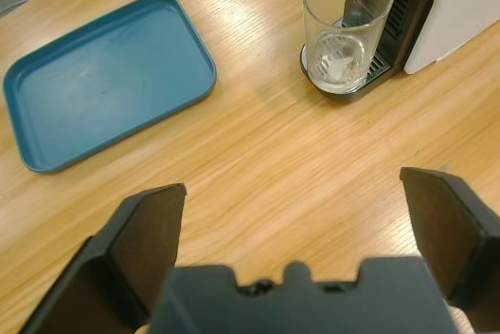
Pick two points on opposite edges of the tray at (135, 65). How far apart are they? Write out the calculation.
Actual size ≈ 23.9 cm
Edges: (12, 127), (197, 35)
Apparent size = √((197 - 12)² + (127 - 35)²) = 207 px
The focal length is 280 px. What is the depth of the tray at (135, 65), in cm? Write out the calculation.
Distance from the camera = focal length · actual size / apparent size = 280 · 23.9 / 207 = 32.3 cm
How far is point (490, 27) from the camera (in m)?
0.334
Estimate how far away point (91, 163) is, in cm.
31.1
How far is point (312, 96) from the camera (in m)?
0.322
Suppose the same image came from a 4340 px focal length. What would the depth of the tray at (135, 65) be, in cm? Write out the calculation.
Distance from the camera = focal length · actual size / apparent size = 4340 · 23.9 / 207 = 501.1 cm
